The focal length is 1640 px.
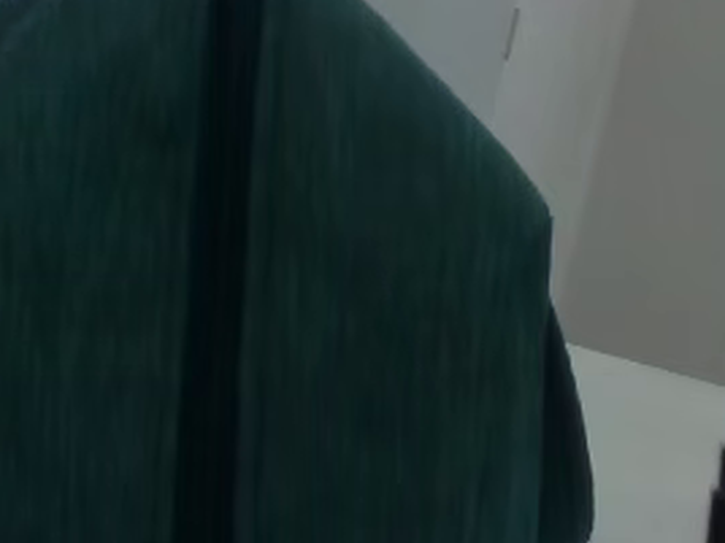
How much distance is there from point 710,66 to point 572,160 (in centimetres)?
15.0

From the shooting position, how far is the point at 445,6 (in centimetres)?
114.8

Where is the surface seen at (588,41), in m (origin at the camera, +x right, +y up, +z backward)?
(0.187, 0.192, -1.431)

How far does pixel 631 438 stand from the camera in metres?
0.733

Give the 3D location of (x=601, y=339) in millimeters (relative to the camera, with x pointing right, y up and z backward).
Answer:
(219, -63, -1559)

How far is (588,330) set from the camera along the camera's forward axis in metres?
1.561

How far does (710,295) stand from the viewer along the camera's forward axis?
1534 mm

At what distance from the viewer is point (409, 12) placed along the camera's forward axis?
109.5 cm

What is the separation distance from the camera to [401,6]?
1.085 meters

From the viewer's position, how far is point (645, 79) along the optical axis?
1.524 meters

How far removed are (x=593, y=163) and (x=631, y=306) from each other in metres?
0.137

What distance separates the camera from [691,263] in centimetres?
153.4

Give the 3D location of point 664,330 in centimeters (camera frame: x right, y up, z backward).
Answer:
(27.2, -5.5, -154.6)

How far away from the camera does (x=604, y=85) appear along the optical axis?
1.501 metres
